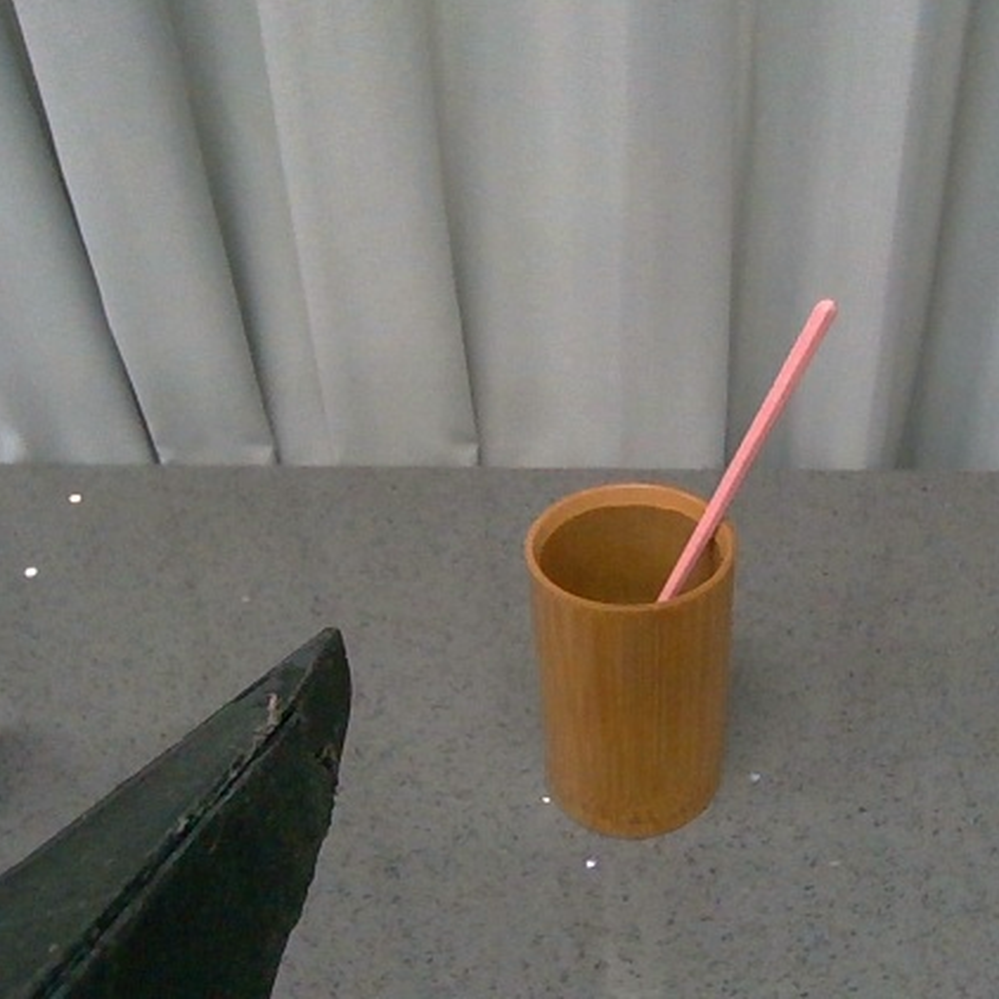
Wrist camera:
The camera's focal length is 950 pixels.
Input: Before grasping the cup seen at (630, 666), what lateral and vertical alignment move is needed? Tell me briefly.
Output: Jog 0.5 inches to the left and 6.9 inches down.
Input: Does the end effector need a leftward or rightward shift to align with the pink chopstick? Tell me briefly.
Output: Right.
